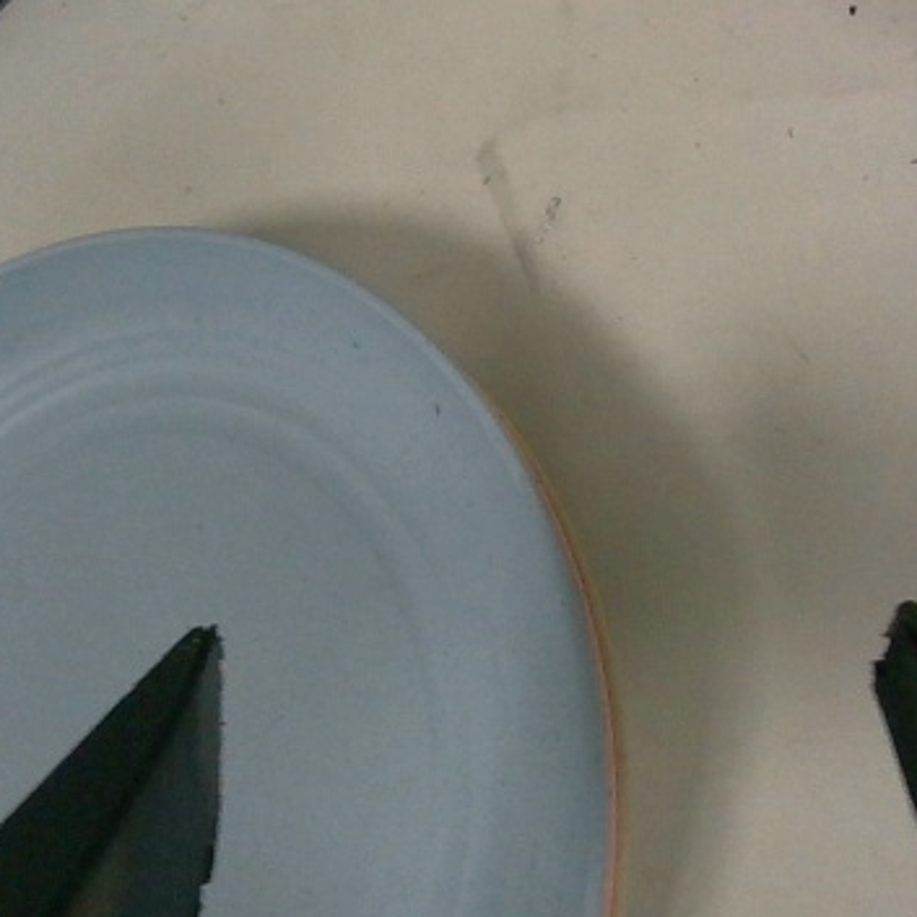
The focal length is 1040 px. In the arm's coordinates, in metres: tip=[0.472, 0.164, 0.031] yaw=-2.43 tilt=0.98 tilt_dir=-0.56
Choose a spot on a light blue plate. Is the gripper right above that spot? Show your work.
Light blue plate: pixel (146, 437)
Going straight down, the gripper lands at: (693, 730)
Offset right in the picture ≈ -0.127 m
Offset up in the picture ≈ 0.072 m
Picture right, in the arm's axes = (cos(yaw), sin(yaw)) = (cos(-2.43), sin(-2.43)) = (-0.757, -0.653)
Picture up, in the arm's axes = (-sin(yaw), cos(yaw)) = (0.653, -0.757)
Move = offset right × picture right + offset up × picture up = -0.127 × (-0.757, -0.653) + 0.072 × (0.653, -0.757) = (0.143, 0.028) m
New position = tip + move = (0.472, 0.164) + (0.143, 0.028) = (0.615, 0.192) m
Length of the move = √(0.143² + 0.028²) = 0.146 m
Lined up (within 0.02 m)? 0.146 ≥ 0.02, so no
